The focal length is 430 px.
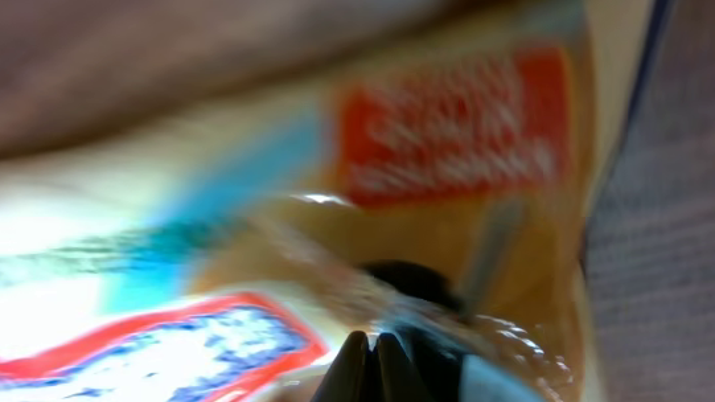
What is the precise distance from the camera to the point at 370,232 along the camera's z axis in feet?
0.34

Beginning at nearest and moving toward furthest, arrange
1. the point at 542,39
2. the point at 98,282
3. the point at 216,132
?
1. the point at 542,39
2. the point at 216,132
3. the point at 98,282

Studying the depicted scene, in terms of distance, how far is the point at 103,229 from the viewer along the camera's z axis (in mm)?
117

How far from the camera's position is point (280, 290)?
116 millimetres

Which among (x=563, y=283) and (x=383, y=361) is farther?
(x=563, y=283)

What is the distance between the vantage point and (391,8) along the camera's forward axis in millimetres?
76

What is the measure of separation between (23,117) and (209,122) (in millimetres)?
52

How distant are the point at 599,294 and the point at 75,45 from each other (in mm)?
134

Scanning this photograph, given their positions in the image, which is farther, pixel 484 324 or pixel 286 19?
pixel 484 324

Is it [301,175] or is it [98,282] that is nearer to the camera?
[301,175]

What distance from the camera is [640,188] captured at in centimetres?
8.5

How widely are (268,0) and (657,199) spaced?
8.6 cm

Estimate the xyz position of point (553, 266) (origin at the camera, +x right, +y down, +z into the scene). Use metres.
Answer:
(0.047, 0.016, 0.102)

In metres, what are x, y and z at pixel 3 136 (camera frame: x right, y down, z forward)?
(-0.094, -0.017, 0.115)

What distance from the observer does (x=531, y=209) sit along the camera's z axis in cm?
9.5

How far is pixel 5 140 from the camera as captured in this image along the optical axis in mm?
116

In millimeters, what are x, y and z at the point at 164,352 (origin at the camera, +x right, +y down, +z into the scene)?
(-59, 46, 132)

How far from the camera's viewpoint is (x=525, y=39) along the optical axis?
0.08m

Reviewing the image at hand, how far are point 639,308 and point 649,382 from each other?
0.03m

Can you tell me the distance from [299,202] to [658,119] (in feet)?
0.25

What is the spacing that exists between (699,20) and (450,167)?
0.05 metres

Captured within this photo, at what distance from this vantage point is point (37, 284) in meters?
0.13

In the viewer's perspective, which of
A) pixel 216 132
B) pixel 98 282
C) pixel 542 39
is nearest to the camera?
pixel 542 39
